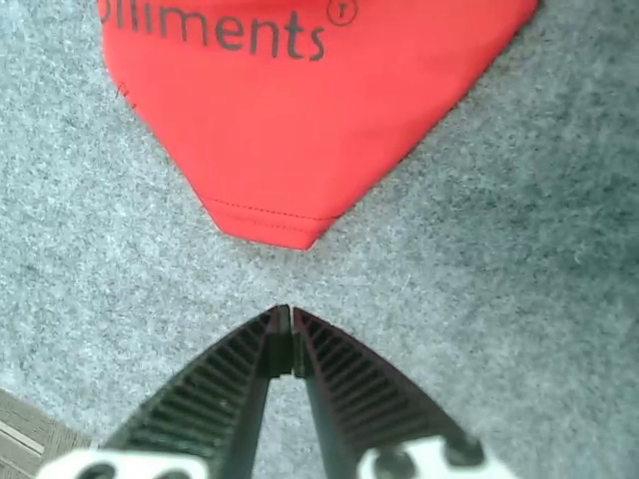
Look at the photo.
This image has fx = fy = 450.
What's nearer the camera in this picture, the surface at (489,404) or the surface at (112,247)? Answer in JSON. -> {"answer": "surface at (489,404)"}
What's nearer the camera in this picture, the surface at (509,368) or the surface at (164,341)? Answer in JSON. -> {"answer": "surface at (509,368)"}
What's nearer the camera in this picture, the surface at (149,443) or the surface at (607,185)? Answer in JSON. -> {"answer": "surface at (149,443)"}
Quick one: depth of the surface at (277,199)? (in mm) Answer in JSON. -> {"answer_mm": 187}
